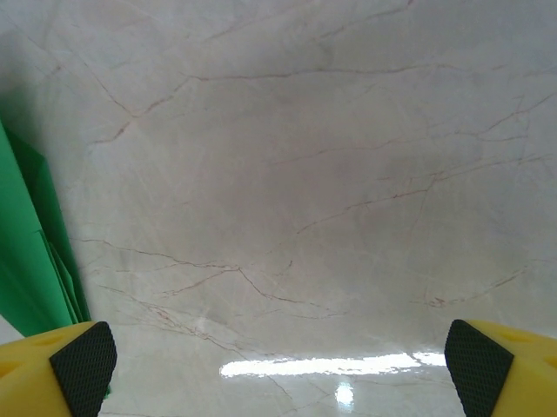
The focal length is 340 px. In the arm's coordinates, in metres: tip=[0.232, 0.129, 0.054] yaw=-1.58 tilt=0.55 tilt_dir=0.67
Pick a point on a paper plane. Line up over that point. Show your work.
Paper plane: at (35, 252)
Spot straight below the gripper: (321, 293)
Offset right in the picture ≈ -0.143 m
Offset up in the picture ≈ 0.013 m
Picture right, in the arm's axes = (cos(yaw), sin(yaw)) = (cos(-1.58), sin(-1.58)) = (-0.009, -1.000)
Picture up, in the arm's axes = (-sin(yaw), cos(yaw)) = (1.000, -0.009)
Move = offset right · picture right + offset up · picture up = -0.143 · (-0.009, -1.000) + 0.013 · (1.000, -0.009) = (0.014, 0.143) m
New position = tip + move = (0.232, 0.129) + (0.014, 0.143) = (0.246, 0.272) m
Distance to move = √(0.014² + 0.143²) = 0.144 m
Lined up before moving (within 0.02 m)? 0.144 ≥ 0.02, so no
